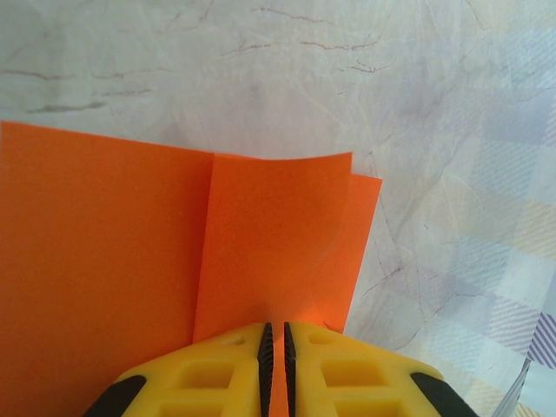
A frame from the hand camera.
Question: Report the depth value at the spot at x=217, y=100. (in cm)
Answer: 6.6 cm.

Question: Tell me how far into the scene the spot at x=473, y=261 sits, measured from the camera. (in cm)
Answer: 20.5 cm.

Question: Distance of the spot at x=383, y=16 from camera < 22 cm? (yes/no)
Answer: Yes.

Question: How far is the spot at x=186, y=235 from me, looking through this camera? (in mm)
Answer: 68 mm.

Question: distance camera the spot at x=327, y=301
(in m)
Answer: 0.105 m.

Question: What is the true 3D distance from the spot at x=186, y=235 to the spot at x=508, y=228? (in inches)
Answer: 10.1 in.

